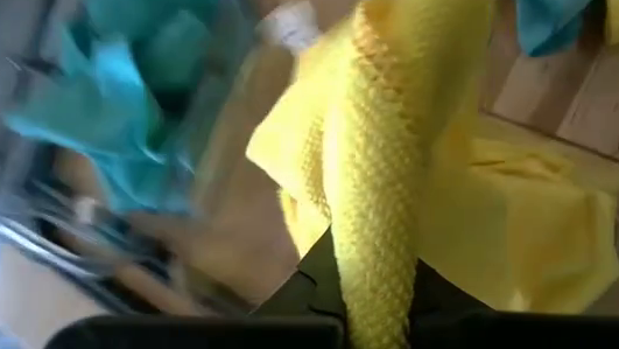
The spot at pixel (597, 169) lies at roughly 10 in from the camera.
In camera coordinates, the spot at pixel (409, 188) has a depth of 3 in.
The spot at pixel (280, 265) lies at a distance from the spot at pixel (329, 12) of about 8 in.
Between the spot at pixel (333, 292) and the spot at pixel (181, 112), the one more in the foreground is the spot at pixel (333, 292).
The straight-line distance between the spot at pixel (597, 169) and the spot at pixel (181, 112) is 11 in.
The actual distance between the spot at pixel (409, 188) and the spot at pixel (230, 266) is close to 11 in.
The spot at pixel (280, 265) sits 13 in from the camera.
